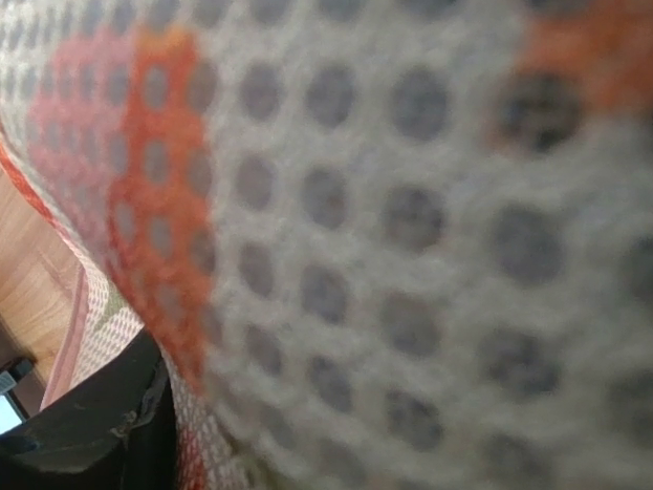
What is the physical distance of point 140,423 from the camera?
81 millimetres

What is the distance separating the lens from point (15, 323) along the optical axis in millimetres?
452

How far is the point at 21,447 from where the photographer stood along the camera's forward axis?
0.229ft

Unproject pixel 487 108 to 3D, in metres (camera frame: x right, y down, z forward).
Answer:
(0.009, -0.008, 0.042)

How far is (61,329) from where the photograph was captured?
0.39m

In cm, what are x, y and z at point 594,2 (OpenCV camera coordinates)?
(1.4, -1.3, 3.9)

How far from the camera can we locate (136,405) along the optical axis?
0.288ft

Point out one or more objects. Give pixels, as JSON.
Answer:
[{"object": "mesh", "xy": [520, 217]}]

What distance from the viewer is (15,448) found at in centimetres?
7.0

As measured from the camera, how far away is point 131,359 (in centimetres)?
10.5

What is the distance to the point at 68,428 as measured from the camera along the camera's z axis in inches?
3.07
